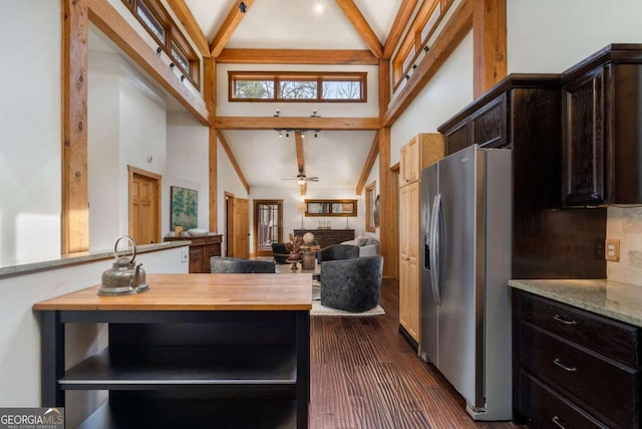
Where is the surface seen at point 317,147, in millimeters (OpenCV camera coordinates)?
(-92, -1761, 7844)

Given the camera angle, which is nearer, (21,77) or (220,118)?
(21,77)

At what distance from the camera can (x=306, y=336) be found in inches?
53.4

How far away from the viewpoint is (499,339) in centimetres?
188

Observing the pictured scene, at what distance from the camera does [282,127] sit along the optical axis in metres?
6.59

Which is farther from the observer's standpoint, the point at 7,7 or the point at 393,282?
the point at 393,282

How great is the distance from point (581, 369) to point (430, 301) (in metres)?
1.15

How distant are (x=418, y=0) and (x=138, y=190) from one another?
16.6 feet

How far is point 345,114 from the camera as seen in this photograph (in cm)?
663

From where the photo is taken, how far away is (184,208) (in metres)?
5.70

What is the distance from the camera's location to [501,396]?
1876 mm

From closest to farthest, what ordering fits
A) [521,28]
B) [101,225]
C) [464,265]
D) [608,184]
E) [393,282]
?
[608,184], [464,265], [521,28], [101,225], [393,282]

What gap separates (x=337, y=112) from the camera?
664 centimetres

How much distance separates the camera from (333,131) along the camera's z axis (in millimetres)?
7129

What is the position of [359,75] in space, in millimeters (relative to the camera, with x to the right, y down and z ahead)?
(857, -3071, 6641)

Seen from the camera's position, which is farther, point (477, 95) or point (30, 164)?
point (477, 95)

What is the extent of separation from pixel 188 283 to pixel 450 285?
5.80 feet

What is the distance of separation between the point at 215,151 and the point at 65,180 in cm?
436

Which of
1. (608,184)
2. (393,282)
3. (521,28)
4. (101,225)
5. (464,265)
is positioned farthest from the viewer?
(393,282)

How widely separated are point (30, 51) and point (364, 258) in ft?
11.8

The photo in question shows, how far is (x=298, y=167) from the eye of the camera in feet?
28.4

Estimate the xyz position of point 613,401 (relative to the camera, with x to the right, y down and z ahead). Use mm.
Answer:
(1216, 776, 1245)

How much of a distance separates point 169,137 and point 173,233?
2228 millimetres
